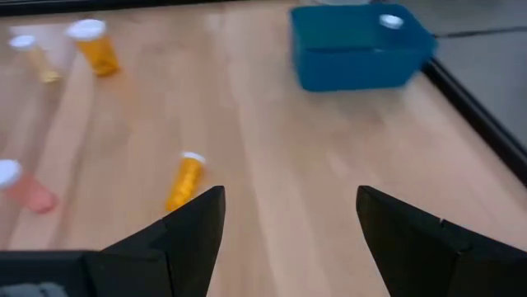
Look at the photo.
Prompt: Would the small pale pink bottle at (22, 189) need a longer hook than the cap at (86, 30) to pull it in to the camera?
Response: No

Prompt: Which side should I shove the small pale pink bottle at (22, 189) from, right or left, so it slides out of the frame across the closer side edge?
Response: Right

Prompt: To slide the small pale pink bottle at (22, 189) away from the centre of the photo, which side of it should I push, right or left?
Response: Right

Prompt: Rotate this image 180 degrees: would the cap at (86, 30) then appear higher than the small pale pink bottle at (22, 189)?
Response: No

